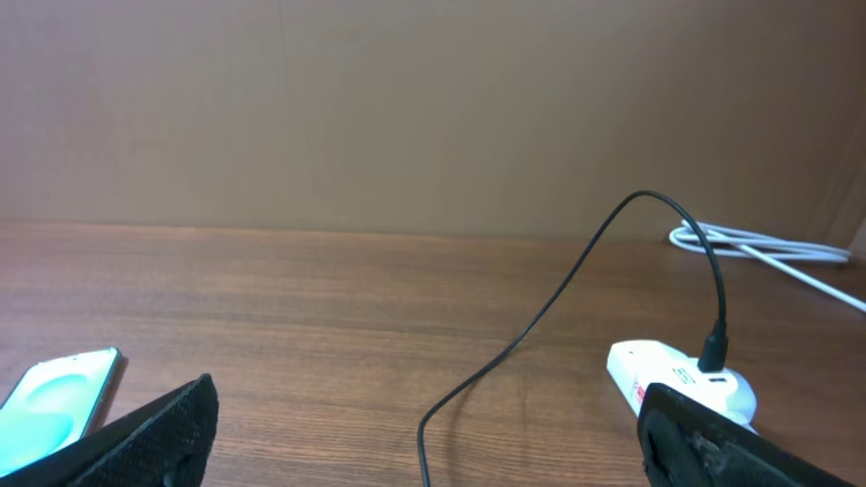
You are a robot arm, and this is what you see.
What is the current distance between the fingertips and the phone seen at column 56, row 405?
14.8 in
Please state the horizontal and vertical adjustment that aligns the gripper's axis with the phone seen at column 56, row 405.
left 11.1 in / down 7.0 in
